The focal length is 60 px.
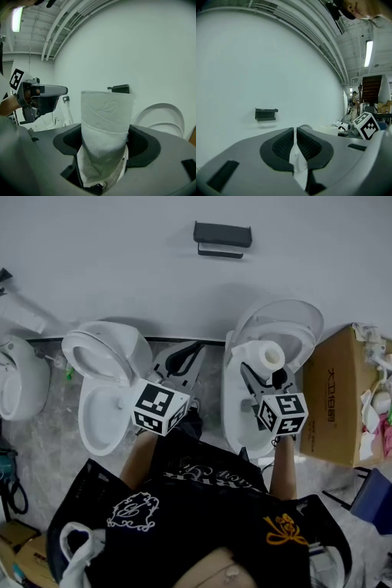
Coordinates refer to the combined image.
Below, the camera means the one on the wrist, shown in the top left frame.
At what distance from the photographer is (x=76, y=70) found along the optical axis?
877mm

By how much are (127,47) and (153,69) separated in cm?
30.4

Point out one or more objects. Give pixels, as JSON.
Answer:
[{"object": "roll", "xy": [105, 122]}, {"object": "holder", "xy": [120, 88]}]

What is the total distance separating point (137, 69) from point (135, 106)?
32.3 centimetres

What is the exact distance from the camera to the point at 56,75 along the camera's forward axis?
5.141 feet

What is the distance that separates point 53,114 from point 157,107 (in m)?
1.787

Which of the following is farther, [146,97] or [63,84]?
[63,84]

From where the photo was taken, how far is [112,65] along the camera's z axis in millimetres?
520

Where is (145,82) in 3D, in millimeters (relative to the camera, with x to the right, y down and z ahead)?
(378, -128, 366)

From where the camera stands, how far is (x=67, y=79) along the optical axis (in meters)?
1.115

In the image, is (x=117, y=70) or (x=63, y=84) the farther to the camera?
(x=63, y=84)

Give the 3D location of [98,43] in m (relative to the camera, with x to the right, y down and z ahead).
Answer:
(-0.010, -0.669, 0.562)

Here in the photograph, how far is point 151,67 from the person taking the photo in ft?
1.027

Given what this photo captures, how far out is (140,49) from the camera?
32.5 cm

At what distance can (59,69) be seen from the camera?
1.390 metres

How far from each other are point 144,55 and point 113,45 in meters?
0.324

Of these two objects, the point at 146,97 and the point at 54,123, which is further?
the point at 54,123

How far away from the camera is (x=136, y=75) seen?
0.402m
